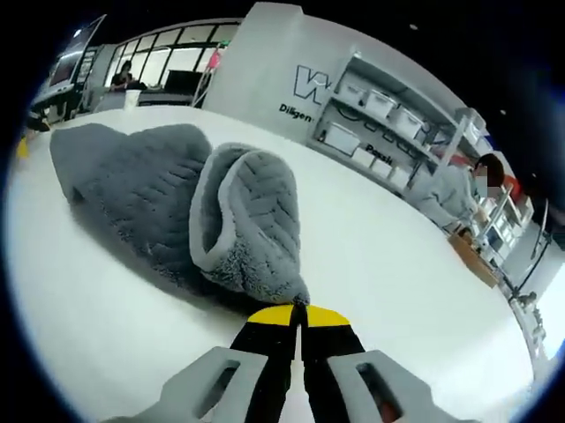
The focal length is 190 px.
1. At what distance from the camera does the point at (276,101) appear?
1: 22.3ft
2: 12.6ft
3: 7.1ft
4: 4.0ft
3: 7.1ft
2. Depth difference? the point at (300,85) vs. the point at (321,285).
1: 0.7ft
2: 3.0ft
3: 1.4ft
4: 6.1ft
4: 6.1ft
3. I want to know how far the point at (313,70) is from the point at (276,101).
1: 1.0ft
2: 5.0ft
3: 2.3ft
3: 2.3ft
